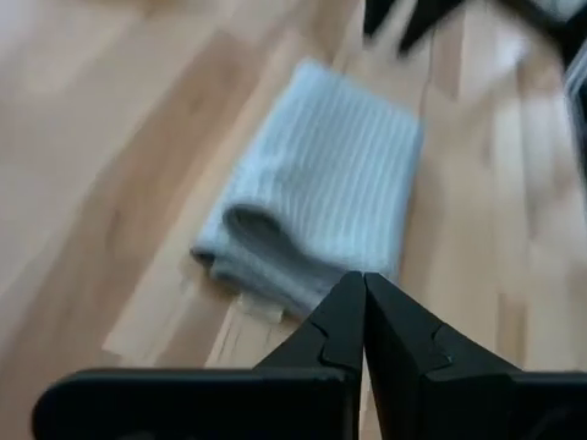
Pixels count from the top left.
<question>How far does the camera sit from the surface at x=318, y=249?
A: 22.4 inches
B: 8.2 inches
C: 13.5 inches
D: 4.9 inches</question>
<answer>B</answer>
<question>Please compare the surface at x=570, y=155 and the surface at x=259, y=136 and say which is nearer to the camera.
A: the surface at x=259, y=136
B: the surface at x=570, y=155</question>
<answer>A</answer>
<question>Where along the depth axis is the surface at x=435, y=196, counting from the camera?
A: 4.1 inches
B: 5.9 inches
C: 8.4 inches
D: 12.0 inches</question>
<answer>D</answer>
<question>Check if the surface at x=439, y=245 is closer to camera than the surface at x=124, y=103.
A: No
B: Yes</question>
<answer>A</answer>
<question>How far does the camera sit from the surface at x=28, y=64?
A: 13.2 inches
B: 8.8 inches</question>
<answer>B</answer>
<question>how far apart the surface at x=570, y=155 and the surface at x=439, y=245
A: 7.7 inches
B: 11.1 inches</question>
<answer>B</answer>
